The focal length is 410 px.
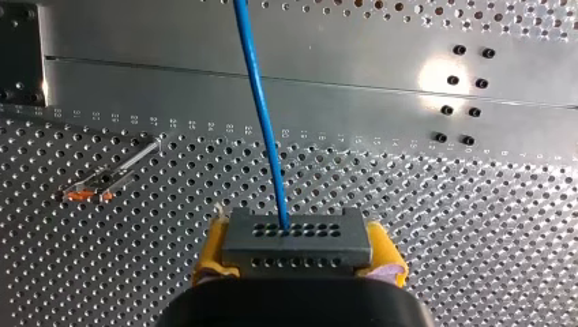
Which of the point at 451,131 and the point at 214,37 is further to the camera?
the point at 451,131

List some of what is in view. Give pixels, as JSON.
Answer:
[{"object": "blue cable", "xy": [262, 116]}, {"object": "grey connector", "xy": [297, 237]}]

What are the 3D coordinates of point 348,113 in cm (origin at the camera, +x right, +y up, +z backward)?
(6.1, 6.5, -43.5)

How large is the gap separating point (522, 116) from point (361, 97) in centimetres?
17.3

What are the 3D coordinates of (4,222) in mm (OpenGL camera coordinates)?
(-326, -55, -469)

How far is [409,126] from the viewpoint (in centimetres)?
43.9

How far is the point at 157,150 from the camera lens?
0.445m

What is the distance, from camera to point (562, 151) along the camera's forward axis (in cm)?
44.9

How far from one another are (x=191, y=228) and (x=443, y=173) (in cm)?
29.1

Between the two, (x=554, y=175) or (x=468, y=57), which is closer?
(x=468, y=57)

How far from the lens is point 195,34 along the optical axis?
16.14 inches

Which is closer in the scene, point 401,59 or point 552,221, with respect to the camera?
point 401,59

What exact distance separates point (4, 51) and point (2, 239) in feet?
0.702

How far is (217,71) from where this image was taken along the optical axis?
42.1 cm

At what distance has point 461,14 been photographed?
40.6 cm

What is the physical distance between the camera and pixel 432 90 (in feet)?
1.405

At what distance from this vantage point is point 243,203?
1.539 ft

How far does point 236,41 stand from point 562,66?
33.4 cm
